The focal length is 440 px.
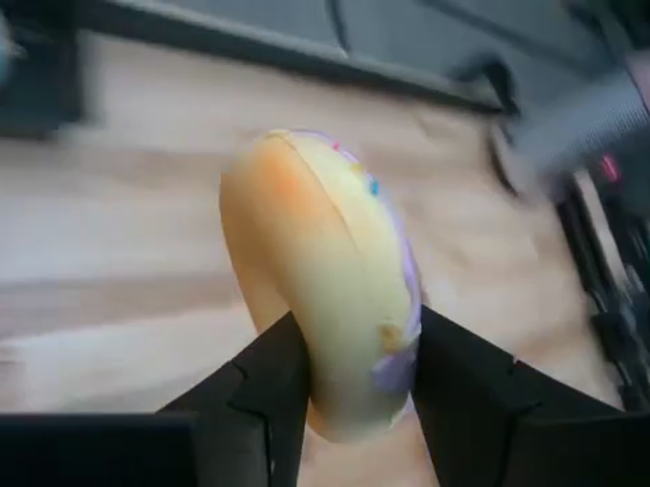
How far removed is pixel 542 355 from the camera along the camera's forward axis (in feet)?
1.881

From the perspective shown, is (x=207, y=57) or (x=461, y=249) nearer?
(x=207, y=57)

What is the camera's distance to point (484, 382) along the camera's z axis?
0.218ft

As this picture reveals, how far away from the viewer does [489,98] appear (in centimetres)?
66.9

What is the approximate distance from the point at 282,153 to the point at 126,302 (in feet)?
0.807

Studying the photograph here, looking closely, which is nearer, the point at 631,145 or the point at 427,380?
the point at 427,380

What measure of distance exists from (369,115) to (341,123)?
0.049 m

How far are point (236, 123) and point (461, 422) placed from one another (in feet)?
1.198

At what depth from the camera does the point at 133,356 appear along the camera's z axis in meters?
0.288

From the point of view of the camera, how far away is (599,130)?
21.74 inches

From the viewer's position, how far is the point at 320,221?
0.085 m

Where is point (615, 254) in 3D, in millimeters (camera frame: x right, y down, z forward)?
(522, 21, 786)

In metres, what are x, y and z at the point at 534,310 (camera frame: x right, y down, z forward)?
(0.284, 0.091, 0.595)

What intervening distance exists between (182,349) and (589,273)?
65.8 centimetres

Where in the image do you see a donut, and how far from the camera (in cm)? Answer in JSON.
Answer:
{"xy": [325, 276], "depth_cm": 8.4}

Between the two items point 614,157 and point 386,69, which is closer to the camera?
point 386,69

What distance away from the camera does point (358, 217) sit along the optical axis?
8.6 cm

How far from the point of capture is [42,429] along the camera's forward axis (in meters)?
0.034
